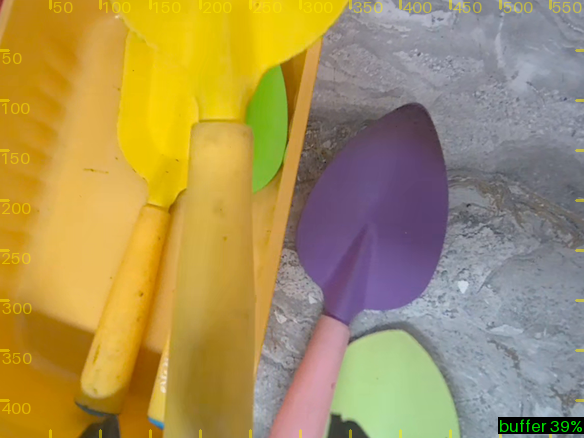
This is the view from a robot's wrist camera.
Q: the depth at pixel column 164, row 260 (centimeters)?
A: 25.2
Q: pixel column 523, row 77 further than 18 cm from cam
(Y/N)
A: Y
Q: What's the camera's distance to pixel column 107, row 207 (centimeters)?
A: 25.9
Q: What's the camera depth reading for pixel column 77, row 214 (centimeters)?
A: 25.9
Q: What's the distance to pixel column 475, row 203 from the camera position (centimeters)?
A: 25.7
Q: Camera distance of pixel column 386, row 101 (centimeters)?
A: 26.5
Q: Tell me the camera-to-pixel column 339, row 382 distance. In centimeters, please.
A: 24.4
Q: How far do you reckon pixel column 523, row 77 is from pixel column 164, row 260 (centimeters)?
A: 22.3
